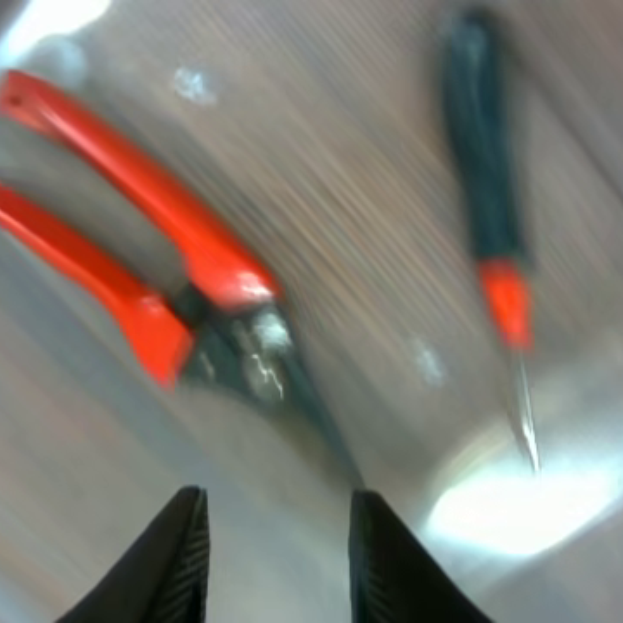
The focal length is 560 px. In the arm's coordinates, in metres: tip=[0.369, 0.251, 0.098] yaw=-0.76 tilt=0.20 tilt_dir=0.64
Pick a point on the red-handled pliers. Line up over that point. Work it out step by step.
Red-handled pliers: pixel (210, 336)
Going straight down, the gripper lands at: (272, 355)
Offset right in the image ~ -0.020 m
Offset up in the image ~ 0.008 m
Image right, in the arm's axes = (cos(yaw), sin(yaw)) = (cos(-0.76), sin(-0.76)) = (0.725, -0.689)
Image up, in the arm's axes = (-sin(yaw), cos(yaw)) = (0.689, 0.725)
Move = offset right * image right + offset up * image up = -0.020 * (0.725, -0.689) + 0.008 * (0.689, 0.725) = (-0.009, 0.020) m
Goal = tip + move = (0.369, 0.251) + (-0.009, 0.020) = (0.360, 0.271) m
Length of the move = sqrt((-0.009)**2 + 0.020**2) = 0.022 m
Lined up before the move (within 0.02 m)? 0.022 >= 0.02, so no
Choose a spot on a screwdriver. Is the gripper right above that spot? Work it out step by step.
Screwdriver: pixel (476, 120)
Going straight down, the gripper lands at: (272, 355)
Offset right in the image ~ 0.062 m
Offset up in the image ~ 0.073 m
Image right, in the arm's axes = (cos(yaw), sin(yaw)) = (cos(-0.76), sin(-0.76)) = (0.725, -0.689)
Image up, in the arm's axes = (-sin(yaw), cos(yaw)) = (0.689, 0.725)
Move = offset right * image right + offset up * image up = 0.062 * (0.725, -0.689) + 0.073 * (0.689, 0.725) = (0.095, 0.010) m
Goal = tip + move = (0.369, 0.251) + (0.095, 0.010) = (0.464, 0.261) m
Length of the move = sqrt(0.095**2 + 0.010**2) = 0.096 m
Lined up (within 0.02 m)? 0.096 >= 0.02, so no
